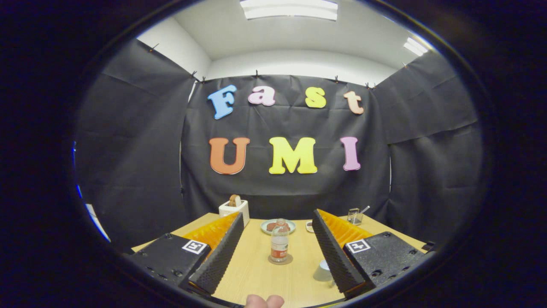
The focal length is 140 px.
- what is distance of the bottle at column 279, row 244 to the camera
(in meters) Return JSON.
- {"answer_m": 0.376}
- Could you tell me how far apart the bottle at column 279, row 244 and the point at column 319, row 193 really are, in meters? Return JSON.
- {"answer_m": 0.638}
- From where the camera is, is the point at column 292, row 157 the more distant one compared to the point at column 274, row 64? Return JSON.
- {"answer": false}
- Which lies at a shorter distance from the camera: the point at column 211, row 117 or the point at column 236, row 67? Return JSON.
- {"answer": "point at column 211, row 117"}
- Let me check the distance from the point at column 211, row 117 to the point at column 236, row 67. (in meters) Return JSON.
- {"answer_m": 0.992}
